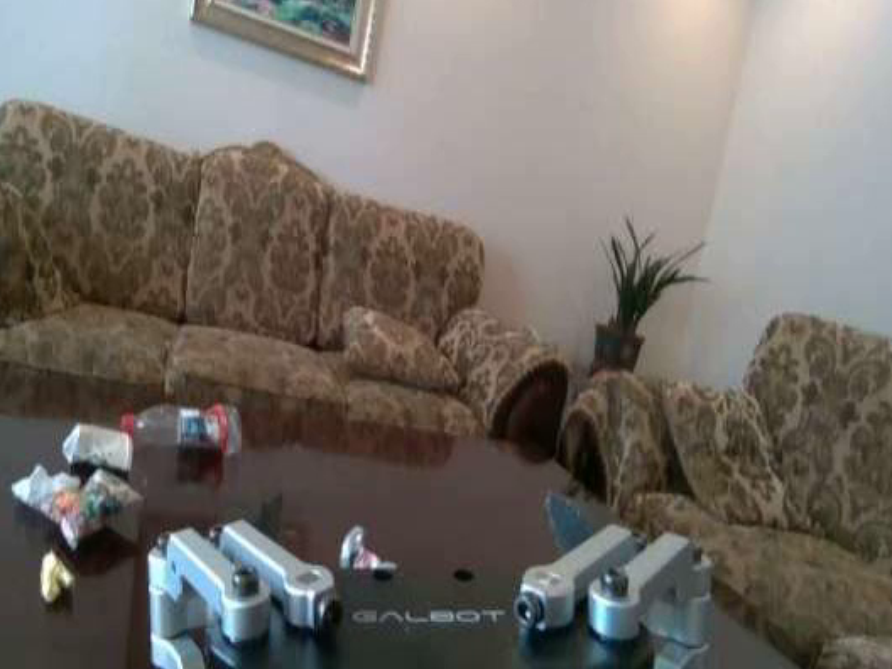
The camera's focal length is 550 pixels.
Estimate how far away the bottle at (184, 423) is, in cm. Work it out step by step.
Real span ≈ 22.0 cm
Endpoints: (123, 416), (240, 431)
Span in the image = √((240 - 123)² + (431 - 416)²) = 118 px
Depth = focal length · real span / span in the image = 550 · 22.0 / 118 = 102.5 cm
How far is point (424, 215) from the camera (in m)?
2.653
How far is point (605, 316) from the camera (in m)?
3.306
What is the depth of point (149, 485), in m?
0.952
